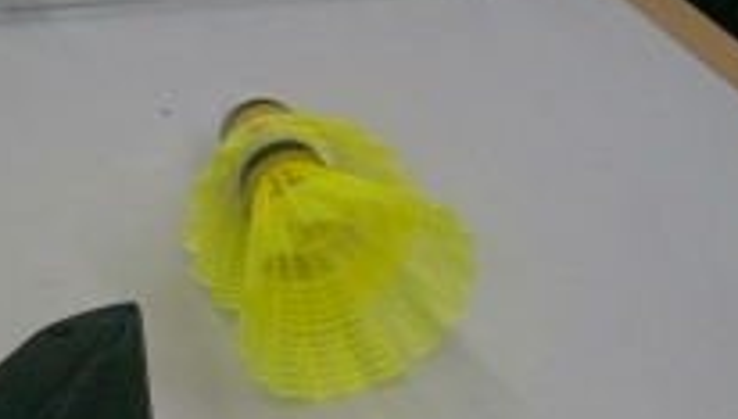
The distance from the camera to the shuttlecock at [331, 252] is 9.0 inches.
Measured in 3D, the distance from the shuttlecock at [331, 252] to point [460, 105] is 5.0 inches.
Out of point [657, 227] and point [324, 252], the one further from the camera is point [657, 227].
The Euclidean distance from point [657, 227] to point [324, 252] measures 5.8 inches.
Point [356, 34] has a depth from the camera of 13.8 inches.
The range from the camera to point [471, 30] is 15.0 inches.
